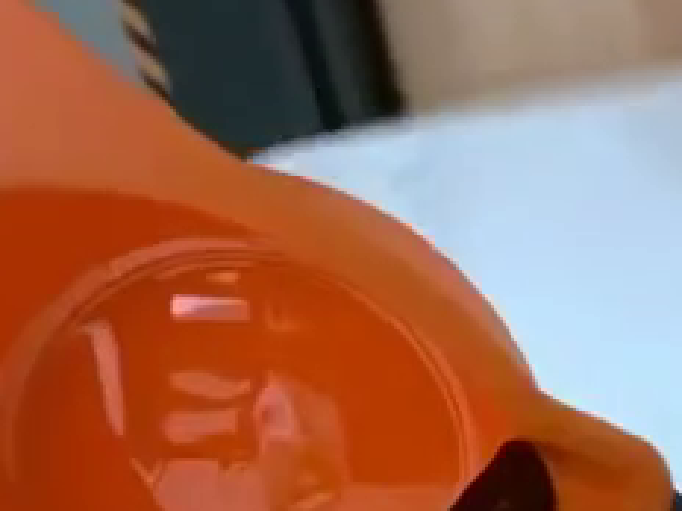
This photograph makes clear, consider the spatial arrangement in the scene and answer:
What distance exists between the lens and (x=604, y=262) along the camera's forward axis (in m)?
0.230

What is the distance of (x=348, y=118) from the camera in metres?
0.237

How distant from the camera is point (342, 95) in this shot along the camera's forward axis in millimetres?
235

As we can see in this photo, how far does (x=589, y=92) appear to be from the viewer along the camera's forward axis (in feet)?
0.713

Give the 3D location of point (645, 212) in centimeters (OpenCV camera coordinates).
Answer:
(7.2, -1.0, 22.0)

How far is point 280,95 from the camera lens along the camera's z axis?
0.788 ft

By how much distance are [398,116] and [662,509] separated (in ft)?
0.571

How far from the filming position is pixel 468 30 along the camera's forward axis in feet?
0.747

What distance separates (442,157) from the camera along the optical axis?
239mm

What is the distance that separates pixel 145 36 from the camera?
10.01 inches

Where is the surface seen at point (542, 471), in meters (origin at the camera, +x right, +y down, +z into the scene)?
(0.019, 0.021, 0.088)

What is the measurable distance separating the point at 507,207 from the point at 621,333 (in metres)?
0.043

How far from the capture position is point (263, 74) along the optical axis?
0.240 meters

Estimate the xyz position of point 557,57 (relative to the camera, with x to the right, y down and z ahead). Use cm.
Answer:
(5.0, -4.6, 21.9)
